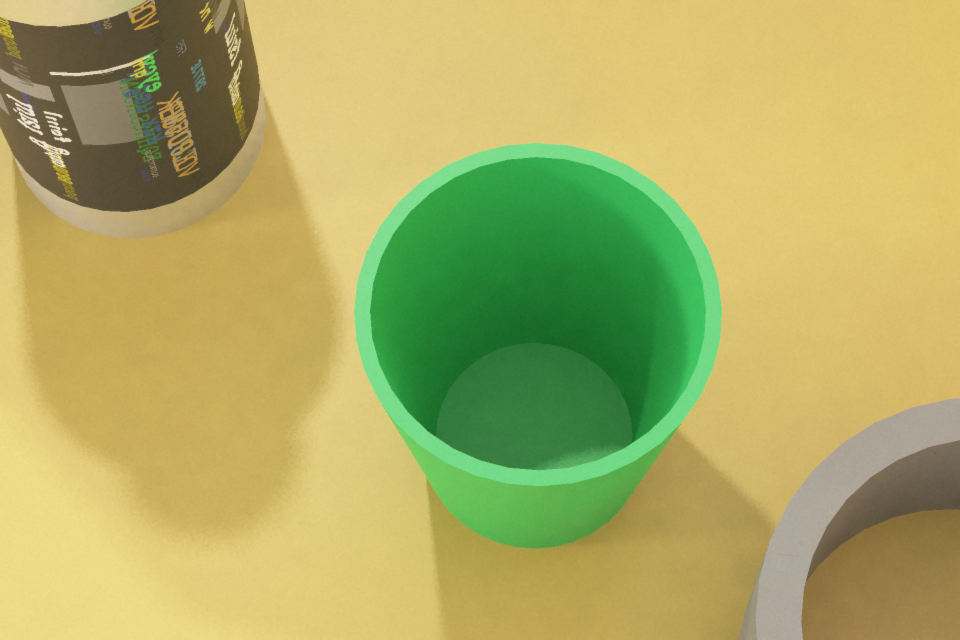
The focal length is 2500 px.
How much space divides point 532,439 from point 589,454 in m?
0.01

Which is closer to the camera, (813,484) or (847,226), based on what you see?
(813,484)

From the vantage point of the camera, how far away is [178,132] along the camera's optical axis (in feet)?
1.69

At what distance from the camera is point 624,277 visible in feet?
1.65

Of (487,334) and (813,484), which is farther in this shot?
(487,334)

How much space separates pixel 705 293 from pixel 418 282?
2.40 inches

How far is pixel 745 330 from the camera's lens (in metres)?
0.55

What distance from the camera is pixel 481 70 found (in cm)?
57.0

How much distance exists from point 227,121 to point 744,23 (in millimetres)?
125

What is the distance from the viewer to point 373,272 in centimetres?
46.8

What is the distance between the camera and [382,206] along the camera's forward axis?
0.56 m

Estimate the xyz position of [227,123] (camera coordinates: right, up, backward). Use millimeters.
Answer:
(-54, 42, -531)

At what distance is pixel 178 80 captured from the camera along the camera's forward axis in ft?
1.63

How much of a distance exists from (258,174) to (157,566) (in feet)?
0.30

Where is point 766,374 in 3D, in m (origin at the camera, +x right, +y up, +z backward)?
(0.062, -0.012, -0.543)

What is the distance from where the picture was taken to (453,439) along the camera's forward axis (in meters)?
0.53

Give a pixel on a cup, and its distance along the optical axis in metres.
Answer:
(537, 335), 0.539 metres

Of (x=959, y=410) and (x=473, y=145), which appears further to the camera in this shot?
(x=473, y=145)
